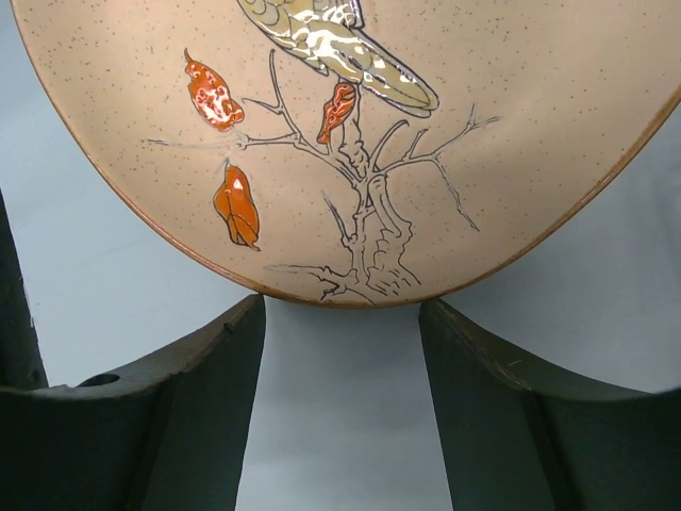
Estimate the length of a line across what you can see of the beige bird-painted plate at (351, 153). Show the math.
Actual size ~ 17.5 cm
Edge pixels: (86, 153), (635, 153)
Size in the image = 635 - 86 = 549 px
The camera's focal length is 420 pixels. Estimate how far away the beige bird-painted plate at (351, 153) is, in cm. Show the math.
Depth = focal length * actual size / size in the image = 420 * 17.5 / 549 = 13.4 cm
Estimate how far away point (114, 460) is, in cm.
5.9
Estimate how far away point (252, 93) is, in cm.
14.9
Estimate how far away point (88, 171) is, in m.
0.18
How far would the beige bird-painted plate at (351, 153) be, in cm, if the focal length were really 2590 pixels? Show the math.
Depth = focal length * actual size / size in the image = 2590 * 17.5 / 549 = 82.6 cm
